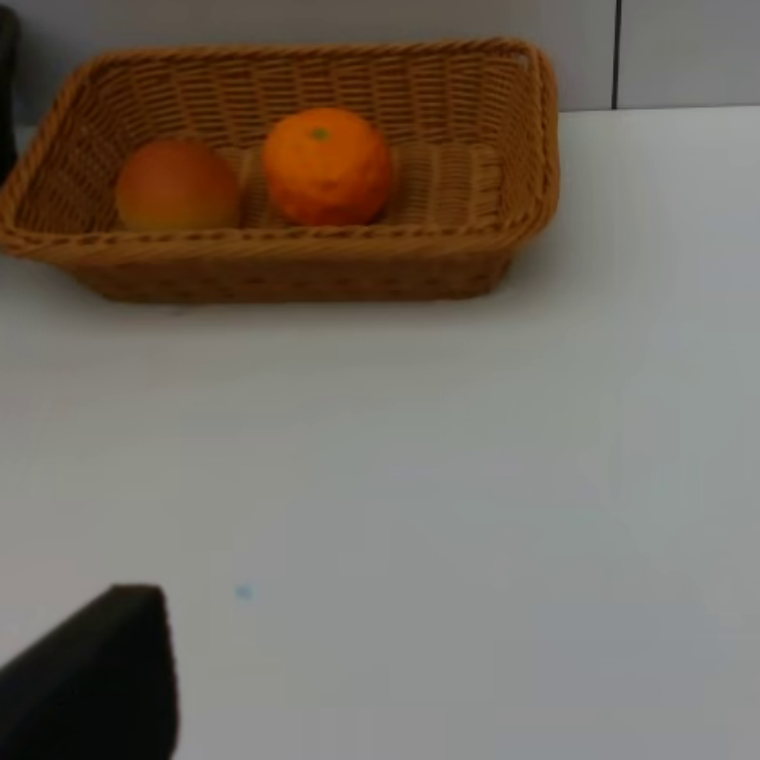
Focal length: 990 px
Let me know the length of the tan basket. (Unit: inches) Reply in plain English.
12.0 inches or so.
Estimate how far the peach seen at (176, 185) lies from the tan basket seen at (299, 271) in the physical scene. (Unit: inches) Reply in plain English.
They're about 3.5 inches apart.
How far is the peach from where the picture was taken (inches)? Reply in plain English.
It's about 21.7 inches away.
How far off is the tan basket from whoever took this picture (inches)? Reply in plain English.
20.9 inches or so.
